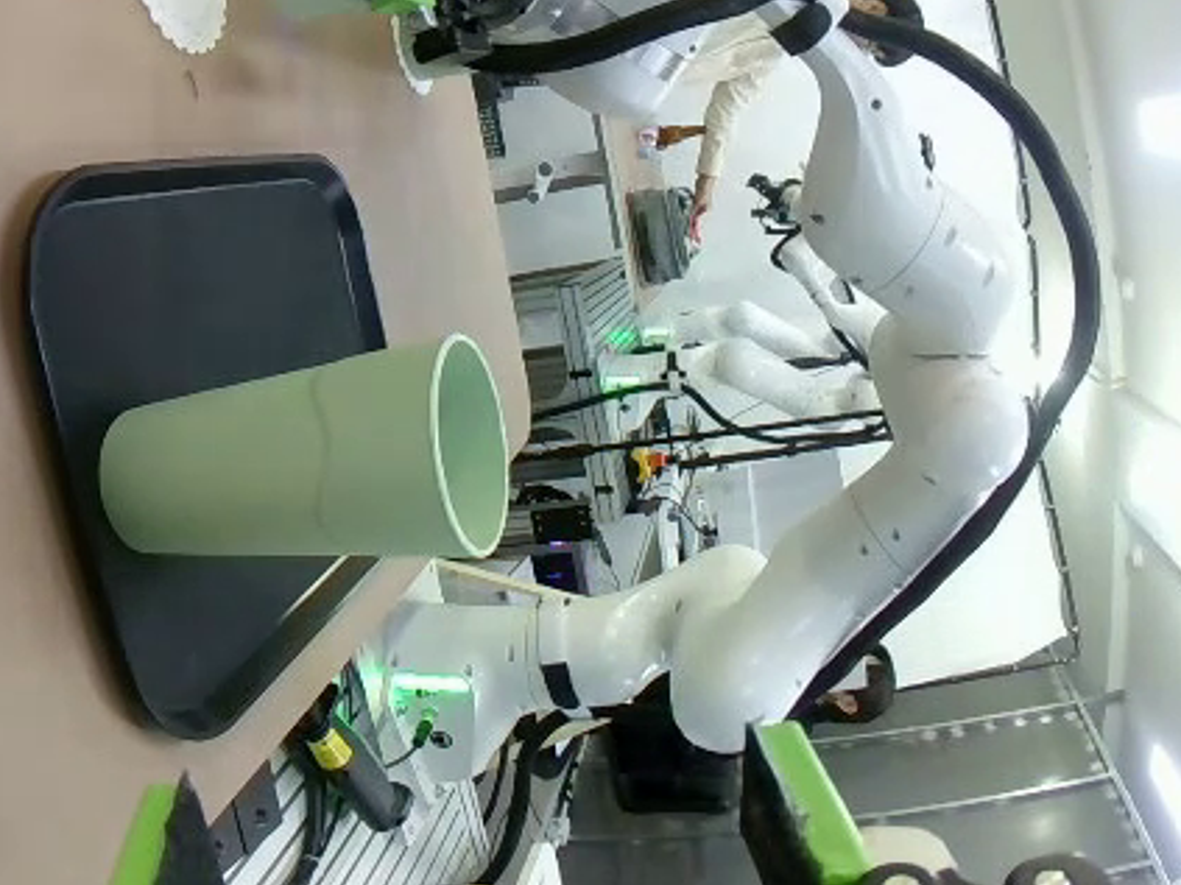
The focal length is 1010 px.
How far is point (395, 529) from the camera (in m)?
0.357
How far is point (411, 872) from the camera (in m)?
0.971
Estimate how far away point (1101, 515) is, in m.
3.902
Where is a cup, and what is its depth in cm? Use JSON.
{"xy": [367, 456], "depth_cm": 35.2}
